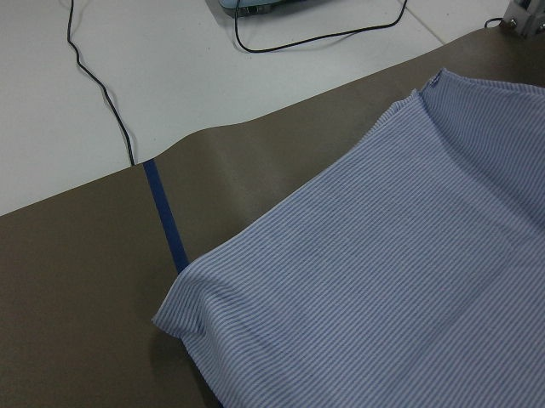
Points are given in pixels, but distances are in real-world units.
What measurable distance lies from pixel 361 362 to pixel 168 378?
12.4 centimetres

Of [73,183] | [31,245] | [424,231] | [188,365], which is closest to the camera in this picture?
[188,365]

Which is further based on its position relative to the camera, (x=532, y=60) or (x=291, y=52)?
(x=291, y=52)

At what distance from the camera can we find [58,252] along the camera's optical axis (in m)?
0.309

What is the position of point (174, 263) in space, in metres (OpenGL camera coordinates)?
(-0.074, -0.043, -0.296)

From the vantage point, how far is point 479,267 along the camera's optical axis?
27.2cm

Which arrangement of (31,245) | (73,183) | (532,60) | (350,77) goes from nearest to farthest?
(31,245) < (532,60) < (73,183) < (350,77)

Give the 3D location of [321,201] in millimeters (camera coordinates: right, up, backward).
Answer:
(35, 3, -286)

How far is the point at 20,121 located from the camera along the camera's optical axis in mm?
538

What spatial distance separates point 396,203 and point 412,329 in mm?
92

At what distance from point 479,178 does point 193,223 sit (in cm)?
22.7

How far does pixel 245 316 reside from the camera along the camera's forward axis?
24.1cm

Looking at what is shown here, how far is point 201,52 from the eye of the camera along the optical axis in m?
0.577

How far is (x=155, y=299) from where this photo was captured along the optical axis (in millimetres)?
284

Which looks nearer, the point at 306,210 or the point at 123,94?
the point at 306,210

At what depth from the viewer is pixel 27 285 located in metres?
0.297

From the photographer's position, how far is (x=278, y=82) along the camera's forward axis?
53.3cm

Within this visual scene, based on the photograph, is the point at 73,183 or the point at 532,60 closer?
the point at 532,60

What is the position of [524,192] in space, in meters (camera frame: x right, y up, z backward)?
(0.185, 0.010, -0.290)

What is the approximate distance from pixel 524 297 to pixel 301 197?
161mm

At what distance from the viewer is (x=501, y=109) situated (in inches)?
11.24

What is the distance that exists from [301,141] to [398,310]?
16.1 centimetres

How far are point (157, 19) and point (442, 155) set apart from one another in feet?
1.668
